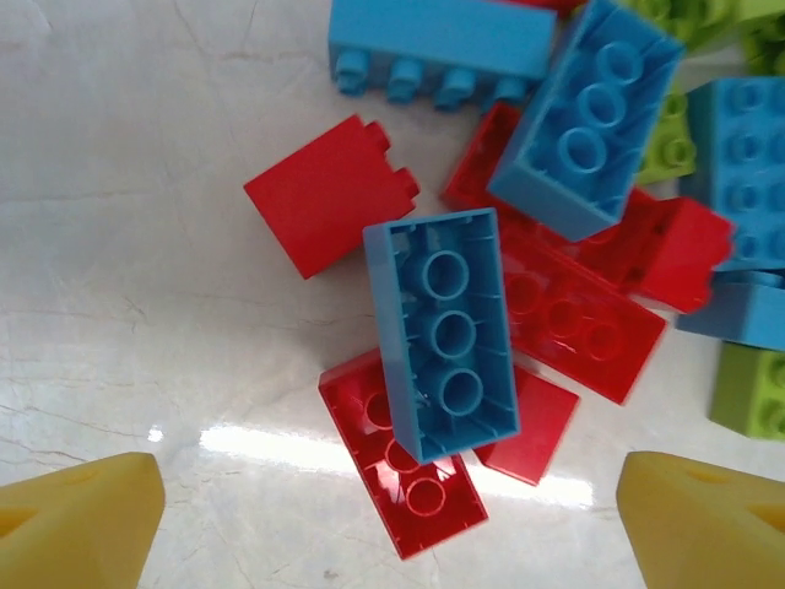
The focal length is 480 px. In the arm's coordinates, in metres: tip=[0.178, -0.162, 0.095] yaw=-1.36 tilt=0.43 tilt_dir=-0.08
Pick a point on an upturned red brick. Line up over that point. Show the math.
Upturned red brick: at (411, 485)
Spot straight below the gripper: (363, 400)
Offset right in the picture ≈ 0.015 m
Offset up in the picture ≈ -0.028 m
Picture right, in the arm's axes = (cos(yaw), sin(yaw)) = (cos(-1.36), sin(-1.36)) = (0.209, -0.978)
Picture up, in the arm's axes = (-sin(yaw), cos(yaw)) = (0.978, 0.209)
Move = offset right * picture right + offset up * picture up = 0.015 * (0.209, -0.978) + (-0.028) * (0.978, 0.209) = (-0.024, -0.021) m
Goal = tip + move = (0.178, -0.162) + (-0.024, -0.021) = (0.154, -0.183) m
Distance to move = sqrt((-0.024)^2 + (-0.021)^2) = 0.032 m
Lined up already (within 0.02 m)? 0.032 >= 0.02, so no
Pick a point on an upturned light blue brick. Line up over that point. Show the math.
Upturned light blue brick: at (442, 338)
Spot straight below the gripper: (363, 400)
Offset right in the picture ≈ 0.020 m
Offset up in the picture ≈ 0.022 m
Picture right, in the arm's axes = (cos(yaw), sin(yaw)) = (cos(-1.36), sin(-1.36)) = (0.209, -0.978)
Picture up, in the arm's axes = (-sin(yaw), cos(yaw)) = (0.978, 0.209)
Move = offset right * picture right + offset up * picture up = 0.020 * (0.209, -0.978) + 0.022 * (0.978, 0.209) = (0.026, -0.015) m
Goal = tip + move = (0.178, -0.162) + (0.026, -0.015) = (0.204, -0.177) m
Distance to move = sqrt(0.026^2 + (-0.015)^2) = 0.030 m
Lined up already (within 0.02 m)? 0.030 >= 0.02, so no
